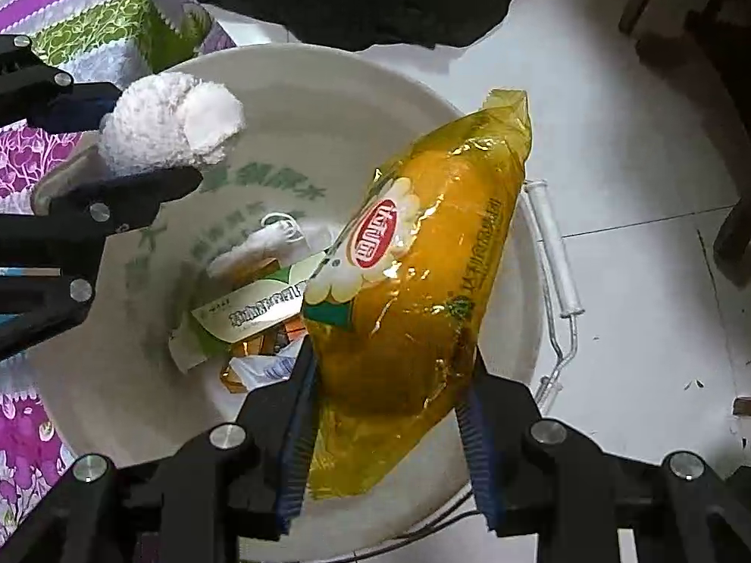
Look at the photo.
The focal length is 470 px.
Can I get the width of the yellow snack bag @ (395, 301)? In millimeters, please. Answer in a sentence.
The true width of the yellow snack bag @ (395, 301) is 40mm.
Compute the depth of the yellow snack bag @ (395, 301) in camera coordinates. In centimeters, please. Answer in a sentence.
The camera sees the yellow snack bag @ (395, 301) at a depth of 9.8cm.
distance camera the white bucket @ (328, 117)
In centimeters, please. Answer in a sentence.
From the lens, the white bucket @ (328, 117) is about 26.2cm away.
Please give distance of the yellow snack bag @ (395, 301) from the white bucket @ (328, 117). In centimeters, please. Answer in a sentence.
The distance of the yellow snack bag @ (395, 301) from the white bucket @ (328, 117) is about 18.7cm.
